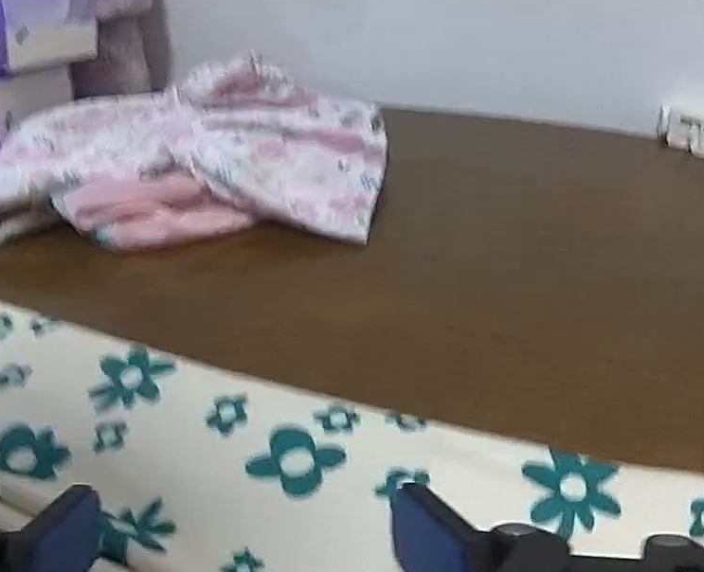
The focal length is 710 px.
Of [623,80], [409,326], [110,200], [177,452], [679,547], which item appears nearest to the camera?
[679,547]

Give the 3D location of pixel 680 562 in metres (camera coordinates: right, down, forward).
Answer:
(0.045, 0.035, 0.081)

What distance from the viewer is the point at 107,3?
57.7 cm

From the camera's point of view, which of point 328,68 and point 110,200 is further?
point 328,68

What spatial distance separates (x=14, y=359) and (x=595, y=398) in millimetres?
221

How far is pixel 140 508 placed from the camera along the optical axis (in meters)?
0.192

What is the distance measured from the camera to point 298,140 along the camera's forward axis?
39.9 cm

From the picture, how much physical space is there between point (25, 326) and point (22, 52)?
0.323 metres

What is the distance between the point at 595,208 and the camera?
1.374 feet

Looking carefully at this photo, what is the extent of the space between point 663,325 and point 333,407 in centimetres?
16.8

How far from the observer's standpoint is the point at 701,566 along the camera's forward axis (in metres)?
0.079

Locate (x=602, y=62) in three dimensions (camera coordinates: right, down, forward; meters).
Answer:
(0.221, -0.194, 0.568)

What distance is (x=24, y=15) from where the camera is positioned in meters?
0.480

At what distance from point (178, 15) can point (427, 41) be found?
260 mm

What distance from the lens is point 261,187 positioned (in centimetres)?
37.1

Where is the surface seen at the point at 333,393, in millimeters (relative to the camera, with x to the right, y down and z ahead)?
(-6, 39, 257)

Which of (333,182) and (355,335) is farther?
(333,182)

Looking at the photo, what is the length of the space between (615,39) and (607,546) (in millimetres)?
503

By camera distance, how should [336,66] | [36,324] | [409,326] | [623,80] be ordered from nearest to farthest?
1. [36,324]
2. [409,326]
3. [623,80]
4. [336,66]

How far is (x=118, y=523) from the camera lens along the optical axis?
186 millimetres

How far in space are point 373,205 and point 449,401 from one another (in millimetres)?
187

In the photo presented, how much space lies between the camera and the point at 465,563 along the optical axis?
96 millimetres

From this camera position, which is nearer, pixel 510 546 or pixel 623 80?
pixel 510 546
